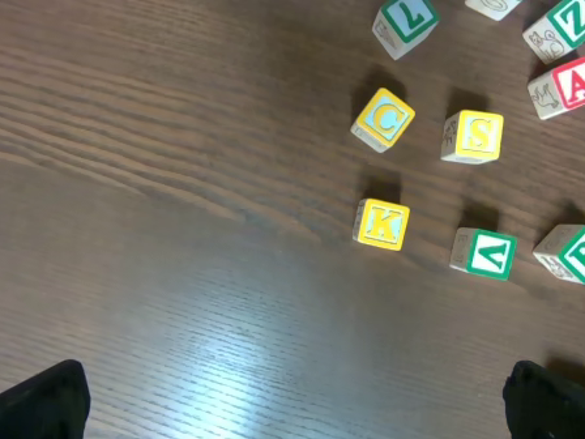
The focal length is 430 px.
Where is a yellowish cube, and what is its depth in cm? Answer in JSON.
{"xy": [381, 222], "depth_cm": 28.5}
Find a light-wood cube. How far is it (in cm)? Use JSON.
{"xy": [572, 252], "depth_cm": 28.7}
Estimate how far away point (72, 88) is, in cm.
31.2
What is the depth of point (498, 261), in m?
0.29
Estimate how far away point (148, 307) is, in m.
0.32
